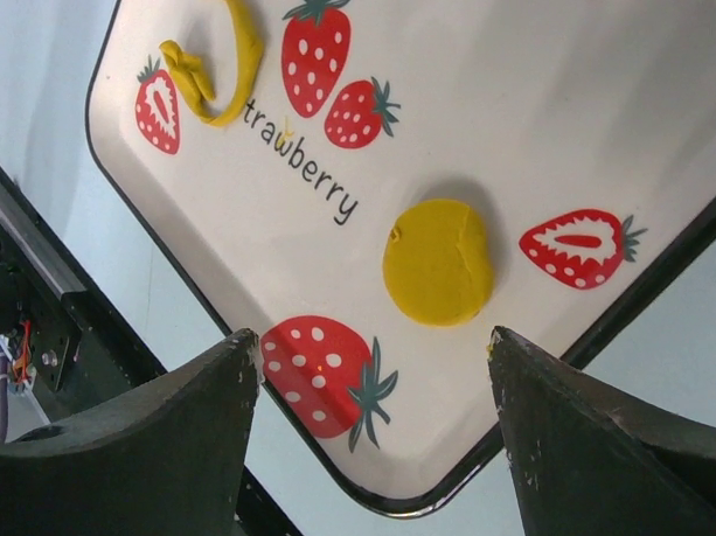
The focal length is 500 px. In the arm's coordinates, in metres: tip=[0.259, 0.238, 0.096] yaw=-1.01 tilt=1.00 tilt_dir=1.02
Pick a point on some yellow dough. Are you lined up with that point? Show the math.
Yellow dough: at (438, 272)
Spot straight below the gripper: (470, 318)
Error right in the picture ≈ -0.014 m
Error up in the picture ≈ 0.018 m
Picture right, in the arm's axes = (cos(yaw), sin(yaw)) = (cos(-1.01), sin(-1.01)) = (0.532, -0.847)
Picture up, in the arm's axes = (-sin(yaw), cos(yaw)) = (0.847, 0.532)
Move = error right × picture right + error up × picture up = -0.014 × (0.532, -0.847) + 0.018 × (0.847, 0.532) = (0.008, 0.021) m
Goal = tip + move = (0.259, 0.238) + (0.008, 0.021) = (0.267, 0.259) m
Distance to move = √(0.008² + 0.021²) = 0.022 m
Lined up (within 0.02 m)? 0.022 ≥ 0.02, so no
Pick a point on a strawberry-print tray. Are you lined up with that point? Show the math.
Strawberry-print tray: at (603, 117)
Spot straight below the gripper: (470, 318)
Error right in the picture ≈ 0.048 m
Error up in the picture ≈ 0.076 m
Picture right, in the arm's axes = (cos(yaw), sin(yaw)) = (cos(-1.01), sin(-1.01)) = (0.532, -0.847)
Picture up, in the arm's axes = (-sin(yaw), cos(yaw)) = (0.847, 0.532)
Move = error right × picture right + error up × picture up = 0.048 × (0.532, -0.847) + 0.076 × (0.847, 0.532) = (0.090, 0.000) m
Goal = tip + move = (0.259, 0.238) + (0.090, 0.000) = (0.349, 0.238) m
Distance to move = √(0.090² + 0.000²) = 0.090 m
Lined up (within 0.02 m)? 0.090 ≥ 0.02, so no
